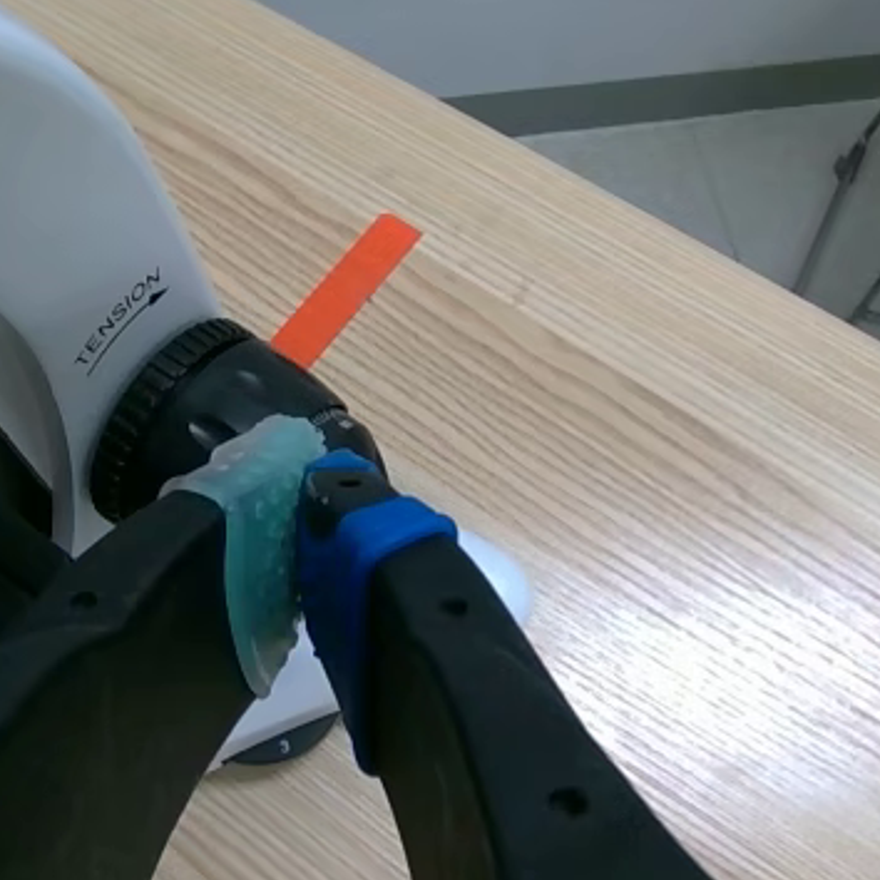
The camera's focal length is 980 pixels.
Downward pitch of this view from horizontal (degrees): 65
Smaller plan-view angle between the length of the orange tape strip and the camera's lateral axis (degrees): 56
